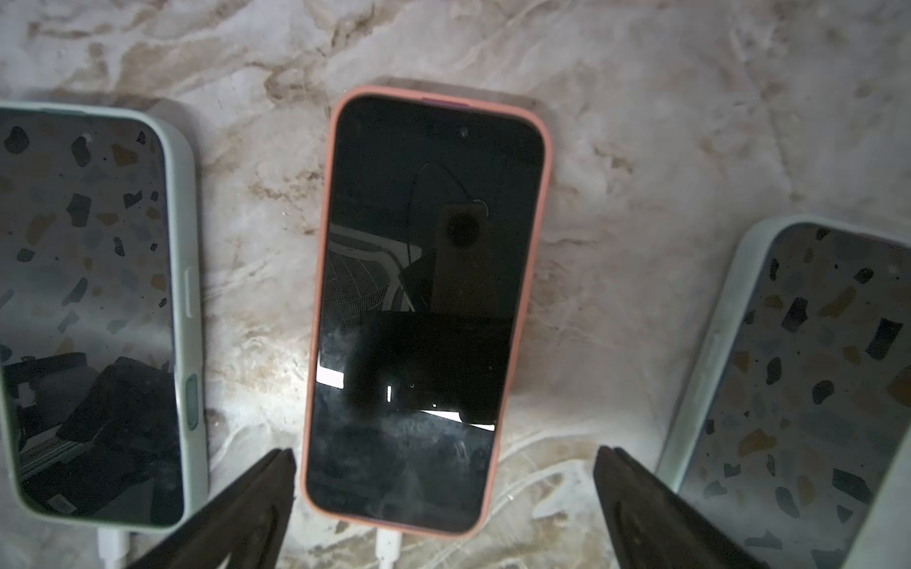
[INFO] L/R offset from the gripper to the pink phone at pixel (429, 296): 8 millimeters left.
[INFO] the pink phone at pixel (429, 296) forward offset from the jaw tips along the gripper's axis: 36 millimeters.
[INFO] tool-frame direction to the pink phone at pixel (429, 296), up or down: Up.
